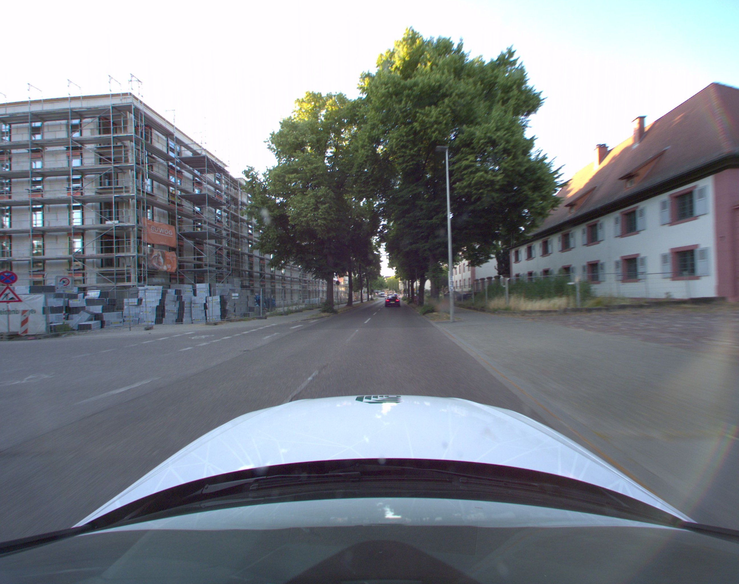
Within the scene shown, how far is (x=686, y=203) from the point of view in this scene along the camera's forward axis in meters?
16.4

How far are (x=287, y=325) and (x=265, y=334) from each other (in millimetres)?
3025

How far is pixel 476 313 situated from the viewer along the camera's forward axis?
18.2m

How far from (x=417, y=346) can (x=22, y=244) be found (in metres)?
30.6

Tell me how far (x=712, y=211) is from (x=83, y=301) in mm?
32164

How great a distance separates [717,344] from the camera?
19.6 feet

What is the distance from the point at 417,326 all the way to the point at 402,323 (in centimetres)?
171

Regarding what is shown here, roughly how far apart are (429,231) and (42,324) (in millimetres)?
19736

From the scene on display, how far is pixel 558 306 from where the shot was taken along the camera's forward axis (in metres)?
13.7

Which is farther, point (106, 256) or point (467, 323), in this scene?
point (106, 256)

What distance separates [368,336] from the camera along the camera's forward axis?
31.8 ft

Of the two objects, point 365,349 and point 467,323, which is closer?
point 365,349

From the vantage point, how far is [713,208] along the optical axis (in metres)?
13.0

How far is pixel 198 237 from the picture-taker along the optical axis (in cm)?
2397

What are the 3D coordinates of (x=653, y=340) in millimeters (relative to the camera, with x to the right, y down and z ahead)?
(6675, 1196, 6628)

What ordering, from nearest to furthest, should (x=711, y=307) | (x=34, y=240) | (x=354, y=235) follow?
1. (x=711, y=307)
2. (x=34, y=240)
3. (x=354, y=235)

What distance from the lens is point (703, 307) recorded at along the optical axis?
11941 millimetres

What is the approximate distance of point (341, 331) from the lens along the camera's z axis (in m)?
11.4

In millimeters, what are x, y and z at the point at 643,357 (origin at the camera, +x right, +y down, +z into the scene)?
(5255, 1288, 5398)

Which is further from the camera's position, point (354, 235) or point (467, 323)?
point (354, 235)

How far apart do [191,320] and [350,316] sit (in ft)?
37.7

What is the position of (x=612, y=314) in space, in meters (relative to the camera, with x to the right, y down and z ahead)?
(10.46, 1.04, 12.17)

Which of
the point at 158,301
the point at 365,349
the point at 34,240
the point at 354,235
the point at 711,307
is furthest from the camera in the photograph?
the point at 354,235
